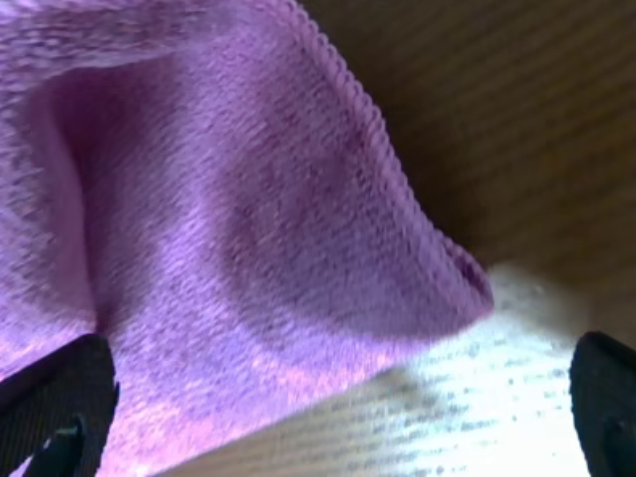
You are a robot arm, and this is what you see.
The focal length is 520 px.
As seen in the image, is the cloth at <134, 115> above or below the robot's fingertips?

above

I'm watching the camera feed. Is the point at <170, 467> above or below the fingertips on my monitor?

below

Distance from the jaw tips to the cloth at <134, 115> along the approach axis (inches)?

about 1.8 in

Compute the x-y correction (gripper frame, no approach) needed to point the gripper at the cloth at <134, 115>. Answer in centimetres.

4.7 cm left and 3.5 cm up

